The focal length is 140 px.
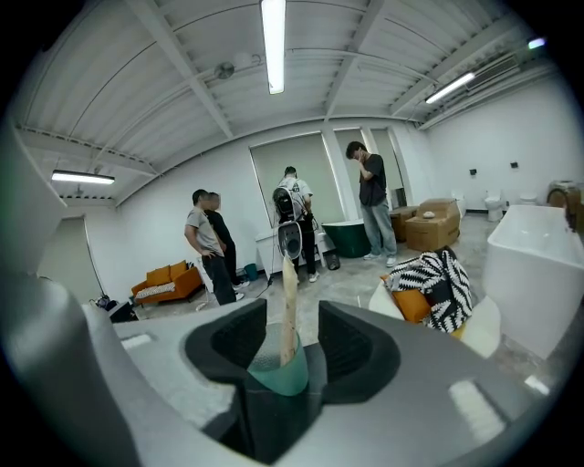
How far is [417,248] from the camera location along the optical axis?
1.695 meters

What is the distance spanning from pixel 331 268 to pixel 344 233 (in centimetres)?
60.2

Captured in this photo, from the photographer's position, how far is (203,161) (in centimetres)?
239.3

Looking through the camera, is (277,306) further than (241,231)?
No

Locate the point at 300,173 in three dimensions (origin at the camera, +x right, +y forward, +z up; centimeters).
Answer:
(14.2, 270.1, 121.2)

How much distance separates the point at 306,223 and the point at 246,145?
2124mm

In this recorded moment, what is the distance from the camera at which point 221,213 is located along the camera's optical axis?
2.564 m

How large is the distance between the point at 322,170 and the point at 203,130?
8.070 feet

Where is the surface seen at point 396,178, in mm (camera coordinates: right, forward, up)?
(2657, 2957, 1411)

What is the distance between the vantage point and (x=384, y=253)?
2.012 m

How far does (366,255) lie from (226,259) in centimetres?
225.2

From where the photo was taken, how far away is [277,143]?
2.585m

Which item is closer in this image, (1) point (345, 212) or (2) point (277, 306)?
(2) point (277, 306)

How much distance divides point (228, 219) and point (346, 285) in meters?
2.375

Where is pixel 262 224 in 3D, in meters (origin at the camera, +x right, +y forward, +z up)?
(-0.618, 2.677, 0.157)

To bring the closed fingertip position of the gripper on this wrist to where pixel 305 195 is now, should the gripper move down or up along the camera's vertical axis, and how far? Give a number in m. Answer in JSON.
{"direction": "up", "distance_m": 0.516}

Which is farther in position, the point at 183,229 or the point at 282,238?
the point at 183,229

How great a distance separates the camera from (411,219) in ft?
5.890

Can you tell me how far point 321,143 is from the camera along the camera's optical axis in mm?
2664

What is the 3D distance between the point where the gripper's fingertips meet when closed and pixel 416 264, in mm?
998

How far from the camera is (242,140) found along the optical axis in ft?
7.972

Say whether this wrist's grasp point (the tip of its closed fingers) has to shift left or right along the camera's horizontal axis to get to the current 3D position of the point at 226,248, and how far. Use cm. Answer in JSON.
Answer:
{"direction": "left", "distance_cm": 103.4}

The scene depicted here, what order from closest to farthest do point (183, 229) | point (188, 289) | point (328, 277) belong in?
point (328, 277) → point (188, 289) → point (183, 229)

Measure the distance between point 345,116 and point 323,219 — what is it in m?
2.314

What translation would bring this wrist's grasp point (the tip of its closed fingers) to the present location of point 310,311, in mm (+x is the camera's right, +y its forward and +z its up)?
(185, 1225, -775)

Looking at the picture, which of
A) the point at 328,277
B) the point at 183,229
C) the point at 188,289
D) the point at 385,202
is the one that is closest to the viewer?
the point at 385,202

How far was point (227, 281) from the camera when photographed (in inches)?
57.18
